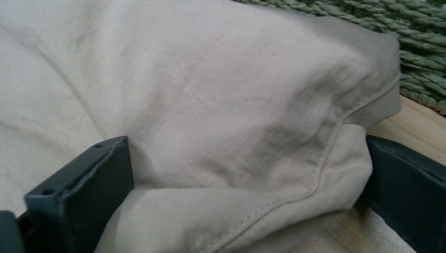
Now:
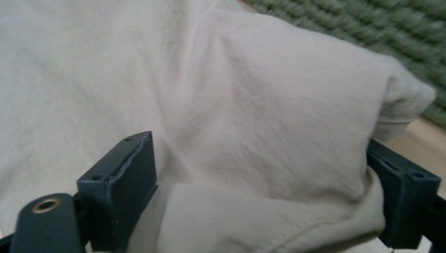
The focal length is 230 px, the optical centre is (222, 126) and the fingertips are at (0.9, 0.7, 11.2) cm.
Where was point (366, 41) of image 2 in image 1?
[305, 1]
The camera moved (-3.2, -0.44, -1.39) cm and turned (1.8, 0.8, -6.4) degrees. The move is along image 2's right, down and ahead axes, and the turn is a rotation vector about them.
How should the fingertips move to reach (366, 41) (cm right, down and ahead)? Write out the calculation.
Match in image 1: (305, 1)
Lens distortion: small
Corrected for the turn = (305, 1) rotated by (-1.8, -0.8, 6.4) degrees = (313, 20)
Disparity in x = 313 - 366 = -53 px
Pixels from centre = 313 - 222 = 91 px
Depth = (focal length * move right - pixels from centre * move ahead) / disparity = (230 * (-3.2) - 91 * (-1.39)) / (-53) = (-736 - (-126.49)) / (-53) = -609.51 / (-53) = 11.5 cm
Right of the camera = (x - centre x) * depth / focal length = (366 - 222) * 11.5 / 230 = 7.2 cm
Down from the camera = (y - centre y) * depth / focal length = (41 - 126) * 11.5 / 230 = -4.2 cm
From the fingertips = (right, down, depth) - fingertips = (7.2, -4.2, 11.5) - (0.9, 0.7, 11.2) = (6.3, -4.9, 0.3) cm
Between the fingers? no
